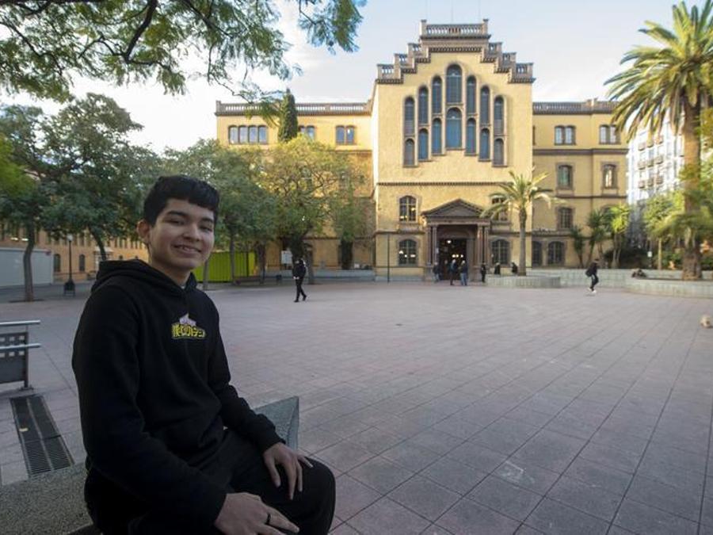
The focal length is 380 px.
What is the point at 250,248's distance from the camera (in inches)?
1274

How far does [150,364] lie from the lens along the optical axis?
1.51m

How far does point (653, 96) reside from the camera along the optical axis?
21899mm

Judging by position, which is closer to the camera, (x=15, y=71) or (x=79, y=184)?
(x=15, y=71)

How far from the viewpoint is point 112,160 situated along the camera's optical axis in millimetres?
17035

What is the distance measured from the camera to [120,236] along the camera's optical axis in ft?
59.3

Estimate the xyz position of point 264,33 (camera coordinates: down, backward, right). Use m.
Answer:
(-3.06, -4.91, -1.21)

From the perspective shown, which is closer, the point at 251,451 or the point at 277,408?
the point at 251,451

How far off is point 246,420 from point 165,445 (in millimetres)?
499

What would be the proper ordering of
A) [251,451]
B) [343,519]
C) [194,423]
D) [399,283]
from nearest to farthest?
[194,423] → [251,451] → [343,519] → [399,283]

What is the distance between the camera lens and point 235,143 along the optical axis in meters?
45.4

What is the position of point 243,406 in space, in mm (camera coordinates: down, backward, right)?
(762, -2046, -623)

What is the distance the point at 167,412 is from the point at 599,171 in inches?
2136

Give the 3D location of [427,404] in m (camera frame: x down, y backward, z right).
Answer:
(1.65, -4.65, 0.84)

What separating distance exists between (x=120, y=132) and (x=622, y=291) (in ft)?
92.5

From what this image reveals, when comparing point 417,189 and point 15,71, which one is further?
point 417,189

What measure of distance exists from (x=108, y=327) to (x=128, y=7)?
4972 millimetres

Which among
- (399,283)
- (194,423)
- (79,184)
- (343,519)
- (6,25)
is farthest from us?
(399,283)

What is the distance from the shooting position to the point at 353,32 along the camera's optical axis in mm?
4860

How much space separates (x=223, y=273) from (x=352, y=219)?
11958 mm

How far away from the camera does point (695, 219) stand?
19.7 meters

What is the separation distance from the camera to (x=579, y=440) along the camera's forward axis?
381 centimetres

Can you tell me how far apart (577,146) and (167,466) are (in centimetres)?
5504
